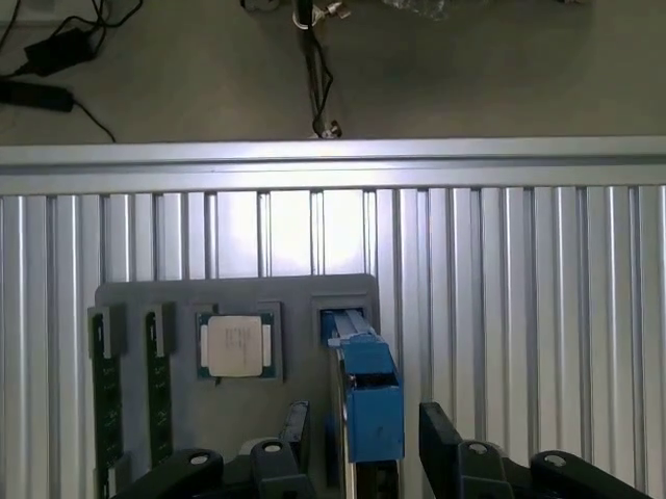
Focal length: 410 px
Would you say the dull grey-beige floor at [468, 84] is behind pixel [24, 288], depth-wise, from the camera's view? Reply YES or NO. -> YES
